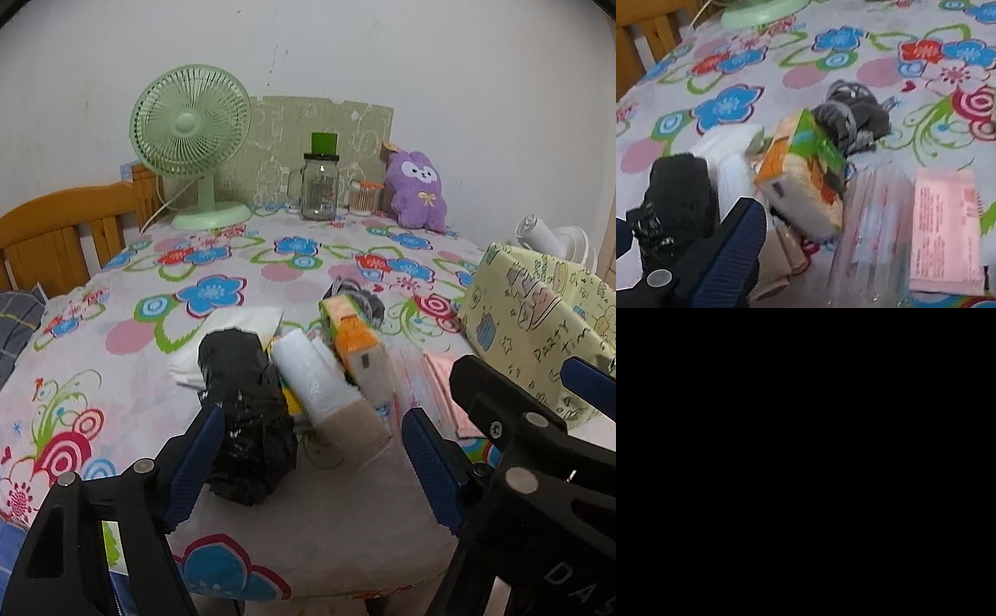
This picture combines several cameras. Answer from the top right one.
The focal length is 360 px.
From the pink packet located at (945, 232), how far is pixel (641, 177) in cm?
About 27.5 centimetres.
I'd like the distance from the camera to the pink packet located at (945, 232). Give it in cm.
About 19.0 centimetres.
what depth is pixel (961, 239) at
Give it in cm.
About 18.5 centimetres.
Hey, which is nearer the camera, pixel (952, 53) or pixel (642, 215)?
Pixel (642, 215).
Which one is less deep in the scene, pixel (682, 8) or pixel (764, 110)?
Pixel (764, 110).
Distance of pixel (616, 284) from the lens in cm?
About 23.3 centimetres.
